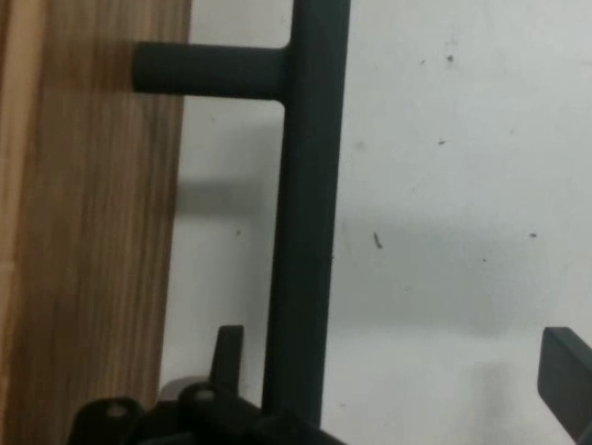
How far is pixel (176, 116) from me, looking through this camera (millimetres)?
241

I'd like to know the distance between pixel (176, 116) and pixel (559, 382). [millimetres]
153

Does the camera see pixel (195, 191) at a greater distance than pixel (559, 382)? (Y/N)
Y

